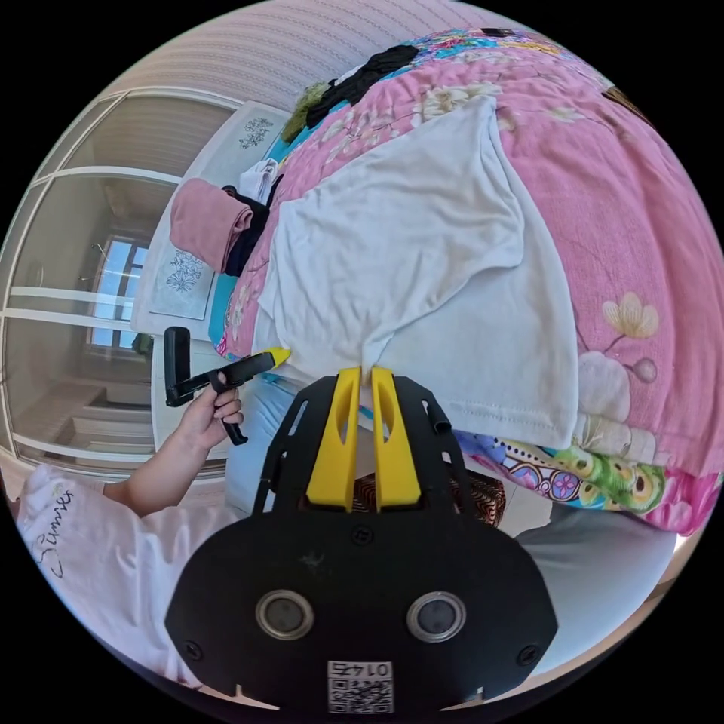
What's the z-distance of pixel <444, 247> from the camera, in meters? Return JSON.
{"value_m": 0.166}
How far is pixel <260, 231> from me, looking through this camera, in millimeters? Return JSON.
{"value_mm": 619}
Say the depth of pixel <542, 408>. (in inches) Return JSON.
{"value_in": 4.6}
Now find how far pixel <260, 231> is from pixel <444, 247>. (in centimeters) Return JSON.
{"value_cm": 74.6}
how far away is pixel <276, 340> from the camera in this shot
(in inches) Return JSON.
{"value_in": 14.9}
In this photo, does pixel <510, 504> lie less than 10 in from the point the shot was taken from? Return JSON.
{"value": false}
